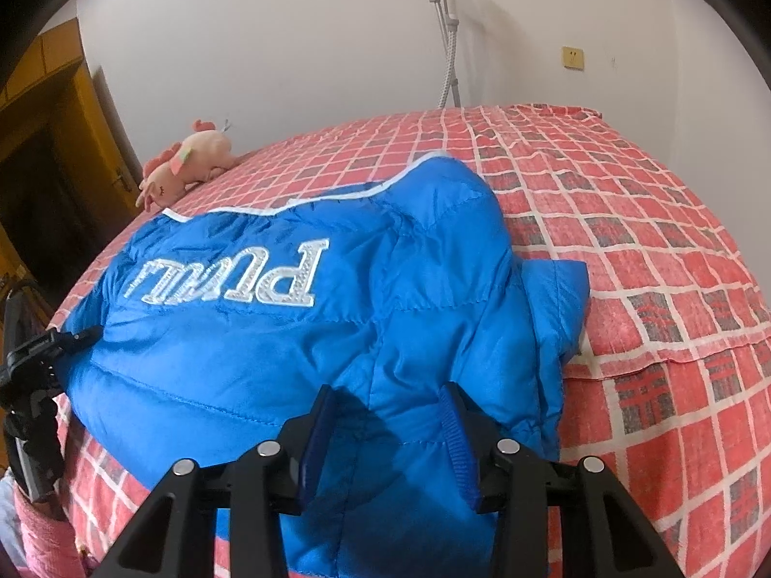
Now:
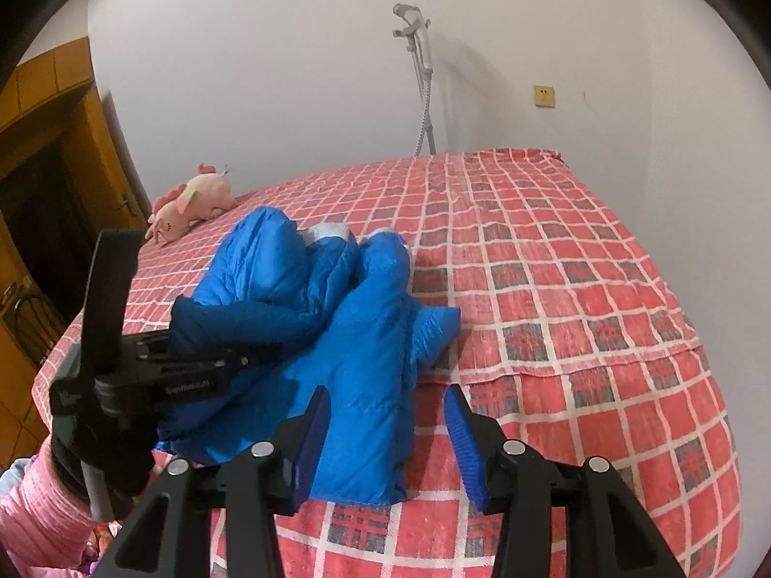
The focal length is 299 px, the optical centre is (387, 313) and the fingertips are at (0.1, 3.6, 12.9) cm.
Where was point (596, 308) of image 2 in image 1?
[704, 280]
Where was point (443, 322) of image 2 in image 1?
[575, 284]
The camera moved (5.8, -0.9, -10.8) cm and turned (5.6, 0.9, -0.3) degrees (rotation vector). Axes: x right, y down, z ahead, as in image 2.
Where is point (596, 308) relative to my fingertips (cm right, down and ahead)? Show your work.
Match in image 1: (704, 280)
Lens distortion: too large to triangulate
Depth ≈ 25.9 cm
Right of the camera ≈ 22.2 cm
Down from the camera ≈ -0.5 cm
Offset = (right, down, depth) - fingertips = (22.2, -0.5, 25.9) - (0.1, 3.6, 12.9) = (22.1, -4.1, 13.0) cm
Between the fingers? no
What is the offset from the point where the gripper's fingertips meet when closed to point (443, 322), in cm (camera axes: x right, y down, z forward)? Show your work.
Match in image 1: (575, 284)
Lens distortion: too large to triangulate
Depth ≈ 25.5 cm
Right of the camera = (x - centre x) * depth / focal length = (443 - 387) * 25.5 / 299 = 4.8 cm
Down from the camera = (y - centre y) * depth / focal length = (322 - 313) * 25.5 / 299 = 0.8 cm
Offset = (right, down, depth) - fingertips = (4.8, 0.8, 25.5) - (0.1, 3.6, 12.9) = (4.7, -2.8, 12.6) cm
Between the fingers? no
